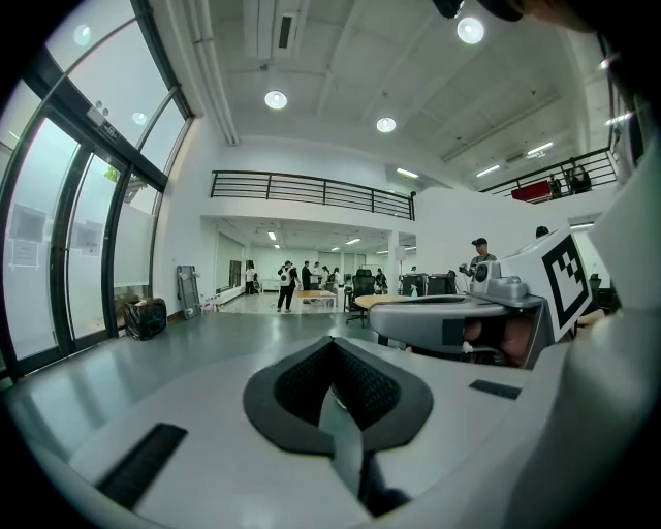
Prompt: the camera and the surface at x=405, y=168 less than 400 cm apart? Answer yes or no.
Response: no

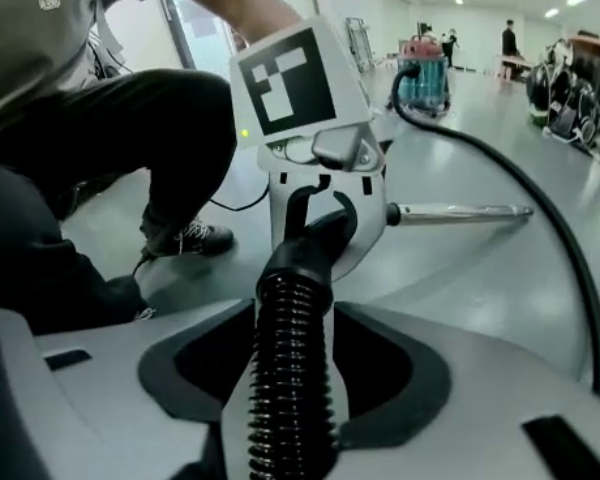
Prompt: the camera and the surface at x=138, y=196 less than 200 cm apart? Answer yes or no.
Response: yes

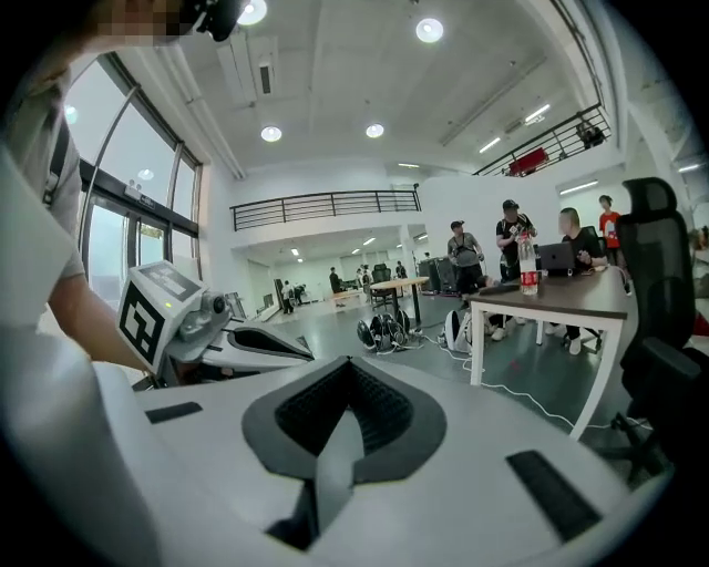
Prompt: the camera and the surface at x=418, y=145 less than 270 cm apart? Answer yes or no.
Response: no

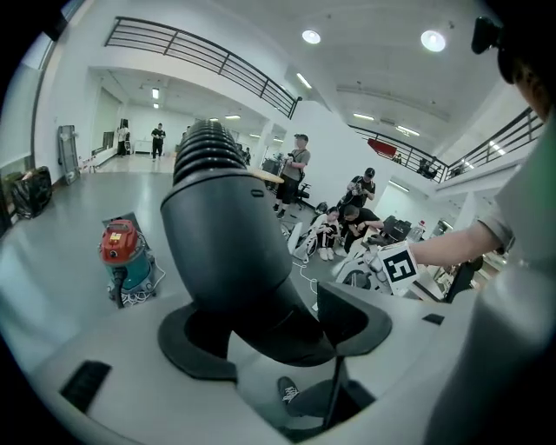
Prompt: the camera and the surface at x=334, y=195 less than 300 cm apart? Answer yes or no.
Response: no

